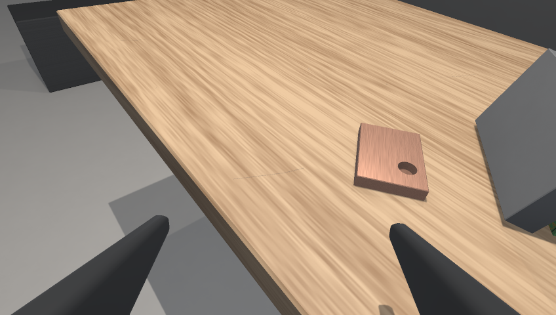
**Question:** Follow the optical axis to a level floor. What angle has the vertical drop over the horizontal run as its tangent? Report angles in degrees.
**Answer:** 42

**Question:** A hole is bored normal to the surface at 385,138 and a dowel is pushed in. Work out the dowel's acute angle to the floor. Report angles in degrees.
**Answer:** 90

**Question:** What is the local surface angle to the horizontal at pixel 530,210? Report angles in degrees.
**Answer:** 90

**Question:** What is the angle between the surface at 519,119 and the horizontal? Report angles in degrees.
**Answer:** 75

